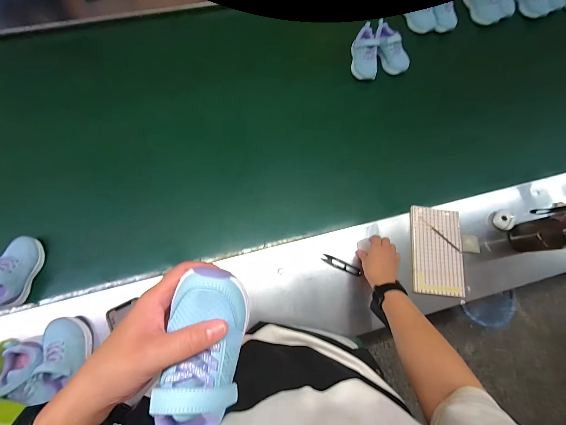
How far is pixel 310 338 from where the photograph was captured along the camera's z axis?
344 millimetres

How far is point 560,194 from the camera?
0.81 metres

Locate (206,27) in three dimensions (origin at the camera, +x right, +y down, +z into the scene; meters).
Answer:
(-0.228, -0.549, 0.774)

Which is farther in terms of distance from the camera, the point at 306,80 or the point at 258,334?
the point at 306,80

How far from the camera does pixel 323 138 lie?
0.87m

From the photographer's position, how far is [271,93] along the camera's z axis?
864mm

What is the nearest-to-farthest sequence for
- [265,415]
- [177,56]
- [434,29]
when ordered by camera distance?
[265,415] < [177,56] < [434,29]

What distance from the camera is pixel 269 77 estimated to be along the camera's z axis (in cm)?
85.3

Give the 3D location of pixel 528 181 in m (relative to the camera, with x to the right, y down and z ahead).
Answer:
(0.683, -0.087, 0.724)

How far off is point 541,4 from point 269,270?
48.92 inches

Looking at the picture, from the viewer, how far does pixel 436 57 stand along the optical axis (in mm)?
841

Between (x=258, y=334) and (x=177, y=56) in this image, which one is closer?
(x=258, y=334)

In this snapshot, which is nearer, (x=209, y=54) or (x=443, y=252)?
(x=443, y=252)

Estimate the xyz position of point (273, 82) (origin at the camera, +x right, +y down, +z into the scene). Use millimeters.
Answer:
(-33, -429, 857)

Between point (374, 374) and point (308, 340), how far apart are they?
0.313 ft

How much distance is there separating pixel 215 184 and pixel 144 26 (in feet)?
1.54

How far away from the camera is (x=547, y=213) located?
0.60 m

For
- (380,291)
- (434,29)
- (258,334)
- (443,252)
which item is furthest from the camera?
(434,29)

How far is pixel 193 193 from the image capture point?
837mm

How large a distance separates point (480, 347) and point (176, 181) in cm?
161.3

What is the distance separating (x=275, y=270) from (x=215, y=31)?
0.73 meters

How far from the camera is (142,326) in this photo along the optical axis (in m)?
0.21

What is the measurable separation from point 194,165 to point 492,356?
1.71 metres
